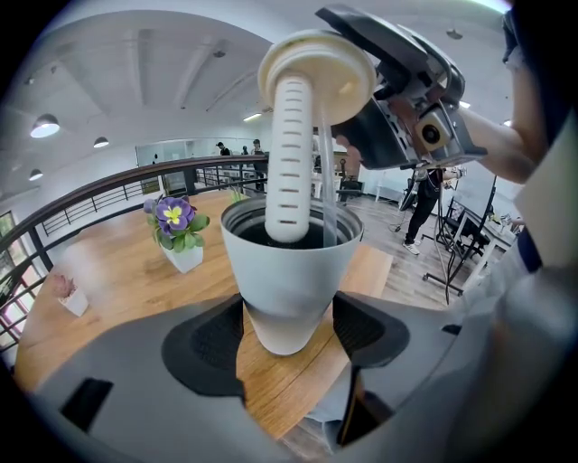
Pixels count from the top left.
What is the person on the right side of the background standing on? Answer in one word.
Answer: Floor
depth from camera for the point @ x=286, y=271
(Unit: metres) Answer in JSON.
Answer: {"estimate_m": 0.050}
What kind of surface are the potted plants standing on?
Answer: A wooden tabletop.
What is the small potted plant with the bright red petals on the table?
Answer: Its petals are purple and yellow, not red.
